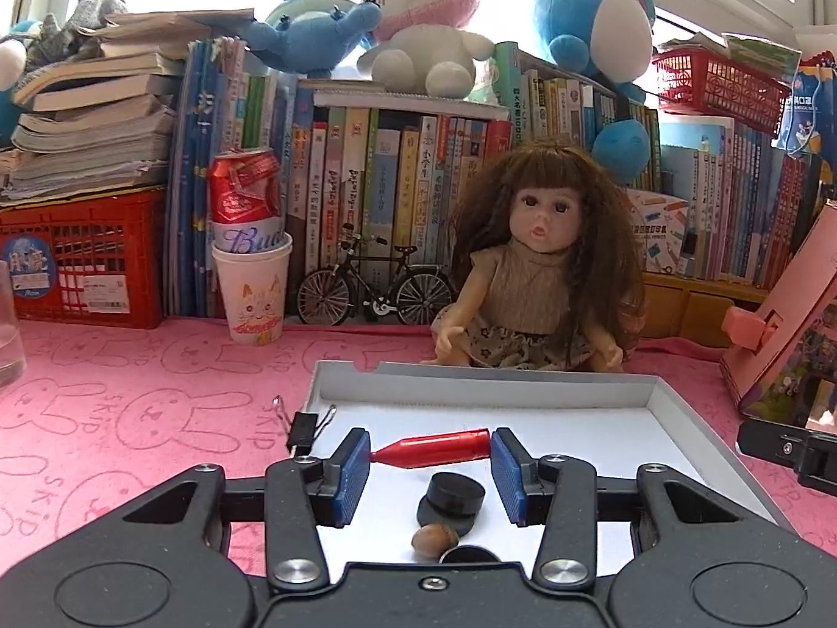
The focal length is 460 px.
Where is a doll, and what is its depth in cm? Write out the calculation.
Location: (546, 274)
Edge pixels: (452, 251), (638, 260)
Apparent size = √((638 - 452)² + (260 - 251)²) = 186 px
Actual size ≈ 18.5 cm
Distance from the camera = focal length × actual size / apparent size = 460 × 18.5 / 186 = 45.8 cm
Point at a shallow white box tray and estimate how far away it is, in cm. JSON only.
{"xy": [620, 422], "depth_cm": 36.5}
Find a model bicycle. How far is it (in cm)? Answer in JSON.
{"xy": [417, 293], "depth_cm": 49.7}
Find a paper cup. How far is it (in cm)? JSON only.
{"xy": [252, 279], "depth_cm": 38.6}
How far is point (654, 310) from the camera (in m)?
0.531
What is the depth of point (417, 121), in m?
0.458
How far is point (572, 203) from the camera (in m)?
0.380
